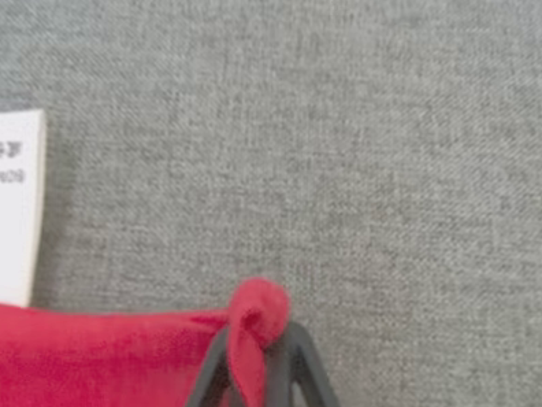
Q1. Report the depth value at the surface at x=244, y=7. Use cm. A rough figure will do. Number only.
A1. 15

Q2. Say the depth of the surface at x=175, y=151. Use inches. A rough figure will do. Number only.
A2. 5

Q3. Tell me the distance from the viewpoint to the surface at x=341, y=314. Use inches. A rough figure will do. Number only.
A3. 5

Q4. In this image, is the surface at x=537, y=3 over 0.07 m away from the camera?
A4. yes

